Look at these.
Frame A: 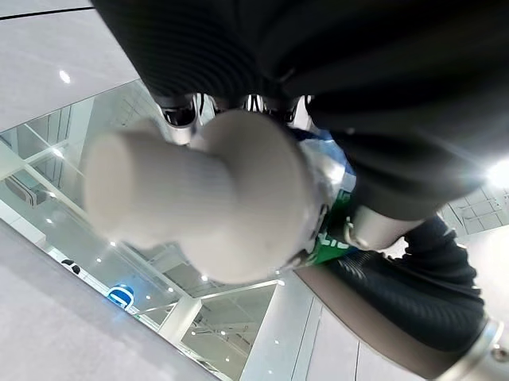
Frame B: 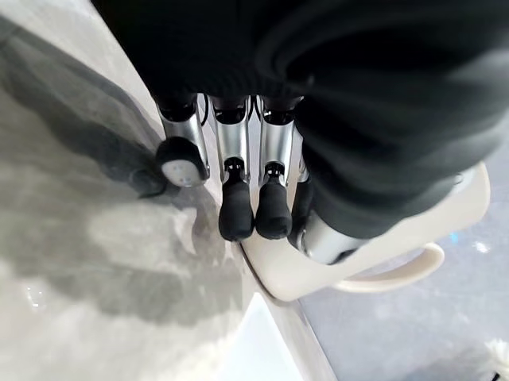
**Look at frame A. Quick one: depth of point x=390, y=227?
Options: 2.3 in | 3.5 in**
3.5 in

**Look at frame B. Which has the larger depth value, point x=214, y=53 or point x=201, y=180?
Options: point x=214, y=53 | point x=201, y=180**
point x=201, y=180

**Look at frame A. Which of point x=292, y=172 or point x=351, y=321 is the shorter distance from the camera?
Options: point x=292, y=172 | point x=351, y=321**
point x=292, y=172

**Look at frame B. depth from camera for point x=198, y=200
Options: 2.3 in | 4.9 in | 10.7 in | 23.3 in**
4.9 in

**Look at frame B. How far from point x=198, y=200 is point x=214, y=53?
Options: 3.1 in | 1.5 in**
3.1 in

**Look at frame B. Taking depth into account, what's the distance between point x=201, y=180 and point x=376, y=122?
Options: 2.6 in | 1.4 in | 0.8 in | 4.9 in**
2.6 in

